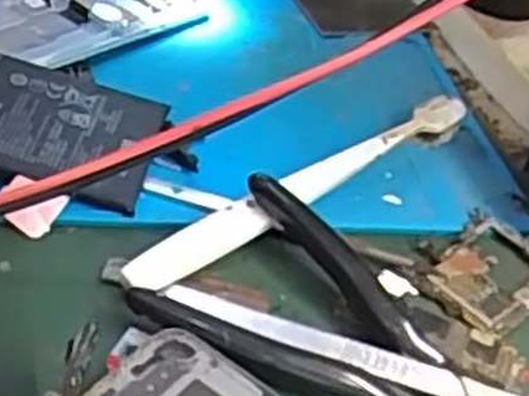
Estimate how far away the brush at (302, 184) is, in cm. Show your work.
Opposite edges: (125, 286), (461, 102)
Real span across the view ≈ 14.7 cm
Apparent span = √((461 - 125)² + (286 - 102)²) = 383 px
Focal length ≈ 940 px
Distance from the camera = focal length · real span / apparent span = 940 · 14.7 / 383 = 36.1 cm
